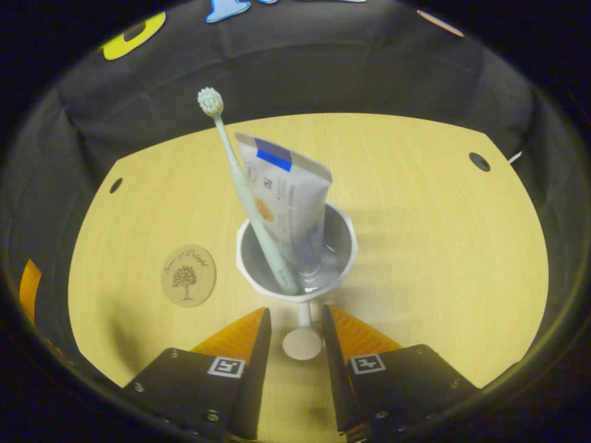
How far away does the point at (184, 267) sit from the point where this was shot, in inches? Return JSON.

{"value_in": 8.7}

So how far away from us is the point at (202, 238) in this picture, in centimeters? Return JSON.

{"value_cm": 24.4}

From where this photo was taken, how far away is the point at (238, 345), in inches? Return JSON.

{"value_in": 3.3}

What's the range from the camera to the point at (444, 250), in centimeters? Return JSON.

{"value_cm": 19.4}

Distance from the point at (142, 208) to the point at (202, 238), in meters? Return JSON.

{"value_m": 0.180}

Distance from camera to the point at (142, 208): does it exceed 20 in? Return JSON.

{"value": false}

